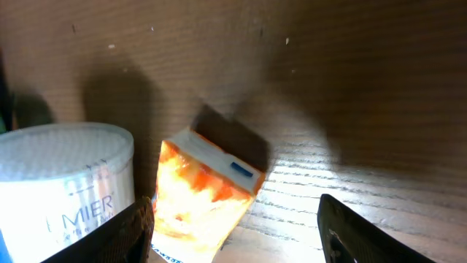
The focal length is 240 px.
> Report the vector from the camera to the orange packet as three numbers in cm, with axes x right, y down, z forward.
(-1.0, 2.4, 10.8)
